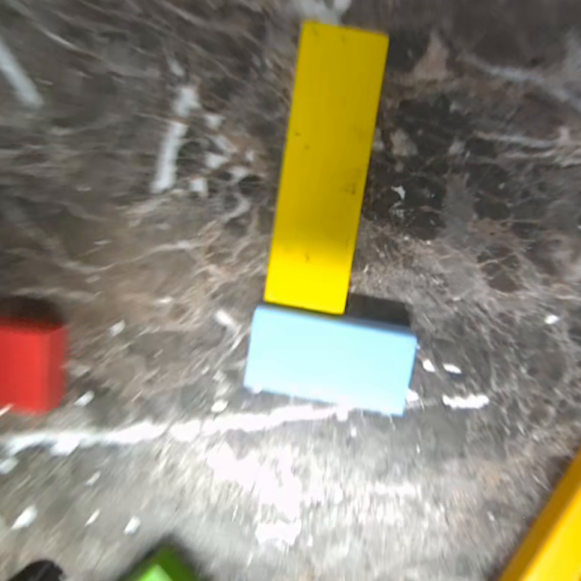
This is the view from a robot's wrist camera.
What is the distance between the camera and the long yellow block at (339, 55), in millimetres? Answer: That's 170 mm.
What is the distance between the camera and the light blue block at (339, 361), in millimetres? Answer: That's 182 mm.
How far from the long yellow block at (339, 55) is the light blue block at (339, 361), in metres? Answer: It's about 0.099 m.
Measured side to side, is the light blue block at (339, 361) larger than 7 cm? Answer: No.
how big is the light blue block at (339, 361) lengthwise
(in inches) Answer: 2.3 in.
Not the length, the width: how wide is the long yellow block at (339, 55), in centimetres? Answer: Around 2.9 cm across.
